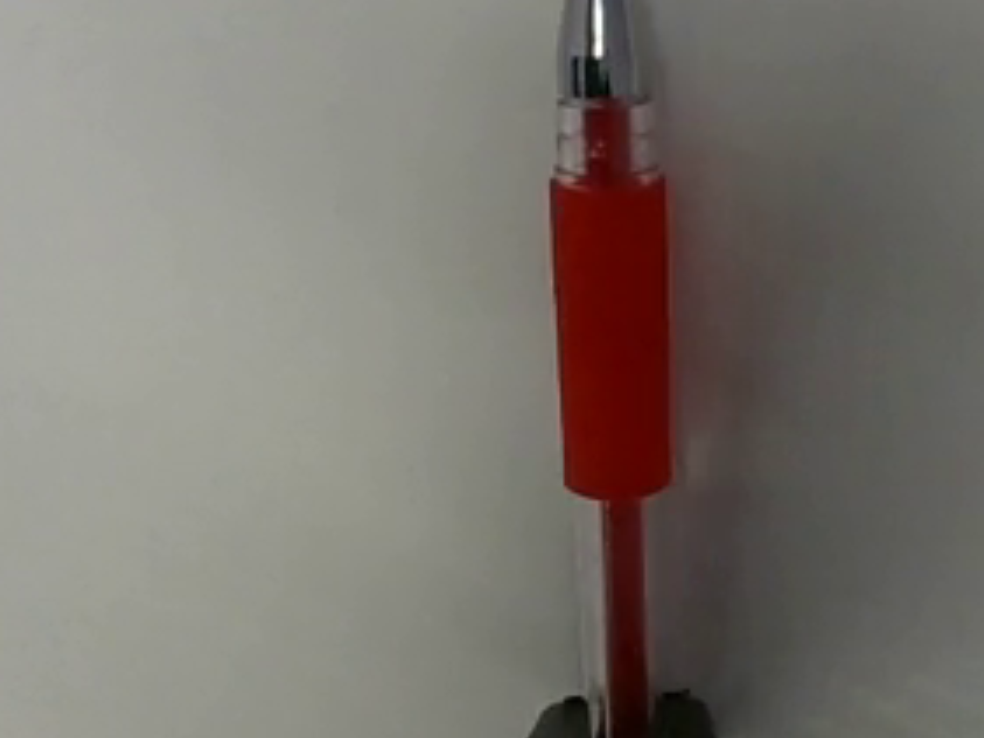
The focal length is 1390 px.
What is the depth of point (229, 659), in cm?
17.5
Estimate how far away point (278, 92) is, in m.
0.139
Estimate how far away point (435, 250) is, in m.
0.141
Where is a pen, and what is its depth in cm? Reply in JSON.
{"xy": [611, 194], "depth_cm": 12.1}
